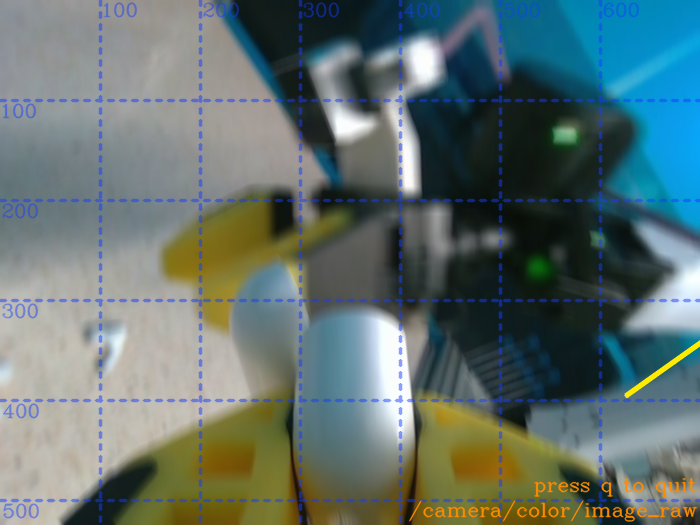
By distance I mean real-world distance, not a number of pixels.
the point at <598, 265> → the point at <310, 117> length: 179 millimetres
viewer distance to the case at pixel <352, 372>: 70 millimetres
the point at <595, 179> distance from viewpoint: 220 millimetres
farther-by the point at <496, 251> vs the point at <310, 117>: 50 millimetres
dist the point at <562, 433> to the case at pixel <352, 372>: 438 millimetres
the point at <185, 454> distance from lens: 68 millimetres
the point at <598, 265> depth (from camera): 239 millimetres
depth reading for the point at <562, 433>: 421 millimetres
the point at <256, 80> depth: 668 millimetres
